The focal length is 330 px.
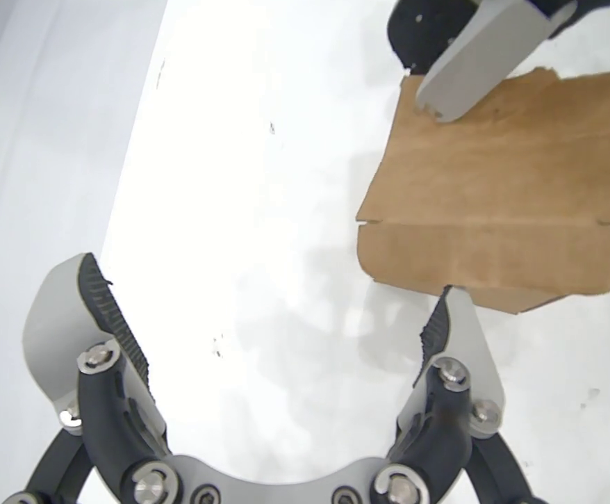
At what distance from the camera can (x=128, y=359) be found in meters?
0.082

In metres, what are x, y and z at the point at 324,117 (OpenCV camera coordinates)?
(0.015, -0.101, 0.257)

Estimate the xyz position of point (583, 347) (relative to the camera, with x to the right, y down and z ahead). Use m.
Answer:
(0.147, 0.050, 0.178)

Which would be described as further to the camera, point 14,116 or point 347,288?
point 14,116

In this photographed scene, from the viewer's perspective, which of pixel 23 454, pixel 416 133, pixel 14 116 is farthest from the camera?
pixel 14 116

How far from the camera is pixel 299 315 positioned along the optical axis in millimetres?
222

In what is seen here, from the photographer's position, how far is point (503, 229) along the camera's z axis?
0.111 meters

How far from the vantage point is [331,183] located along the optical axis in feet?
0.791

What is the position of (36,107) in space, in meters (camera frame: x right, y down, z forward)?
(-1.306, -0.713, 1.499)

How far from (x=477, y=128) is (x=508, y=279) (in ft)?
0.212

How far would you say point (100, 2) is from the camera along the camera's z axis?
60.93 inches

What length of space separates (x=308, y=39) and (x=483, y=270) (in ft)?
0.829

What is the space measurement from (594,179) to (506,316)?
10.5 cm

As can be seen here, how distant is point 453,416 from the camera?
7.5 centimetres

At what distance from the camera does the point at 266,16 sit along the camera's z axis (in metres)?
0.299

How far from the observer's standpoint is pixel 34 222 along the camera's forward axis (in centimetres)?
131.2

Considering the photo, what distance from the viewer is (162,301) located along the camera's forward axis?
0.254m

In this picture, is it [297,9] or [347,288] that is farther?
[297,9]

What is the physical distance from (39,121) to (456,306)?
1985mm

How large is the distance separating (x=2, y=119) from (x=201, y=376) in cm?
215.2

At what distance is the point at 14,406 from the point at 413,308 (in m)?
1.598

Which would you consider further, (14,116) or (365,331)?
(14,116)

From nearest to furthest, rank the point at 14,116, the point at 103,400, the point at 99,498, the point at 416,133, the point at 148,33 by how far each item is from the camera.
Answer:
the point at 103,400
the point at 416,133
the point at 99,498
the point at 148,33
the point at 14,116
